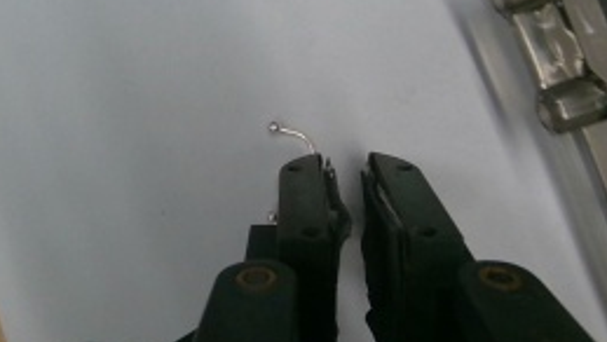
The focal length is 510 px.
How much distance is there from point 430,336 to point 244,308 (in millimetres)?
29

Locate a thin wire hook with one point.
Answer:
(291, 132)

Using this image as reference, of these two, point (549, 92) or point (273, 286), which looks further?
point (549, 92)

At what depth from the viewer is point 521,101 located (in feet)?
0.375

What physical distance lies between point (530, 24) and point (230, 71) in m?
0.065

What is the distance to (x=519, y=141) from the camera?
0.114 metres

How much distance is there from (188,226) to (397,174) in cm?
5.4

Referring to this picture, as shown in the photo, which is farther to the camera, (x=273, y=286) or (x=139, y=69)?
(x=139, y=69)

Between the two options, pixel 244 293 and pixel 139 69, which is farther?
pixel 139 69

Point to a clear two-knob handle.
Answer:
(551,38)

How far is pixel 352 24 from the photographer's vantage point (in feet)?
0.385

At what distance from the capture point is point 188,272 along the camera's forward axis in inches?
4.72

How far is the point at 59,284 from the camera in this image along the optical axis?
0.123 m

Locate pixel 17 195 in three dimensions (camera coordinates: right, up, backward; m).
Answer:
(-0.070, -0.006, -0.124)

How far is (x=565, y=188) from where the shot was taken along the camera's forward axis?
0.113 m

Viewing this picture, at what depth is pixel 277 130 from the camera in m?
0.118

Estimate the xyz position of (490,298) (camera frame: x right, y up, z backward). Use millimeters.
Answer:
(24, -16, -65)

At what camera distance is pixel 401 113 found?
0.382 feet
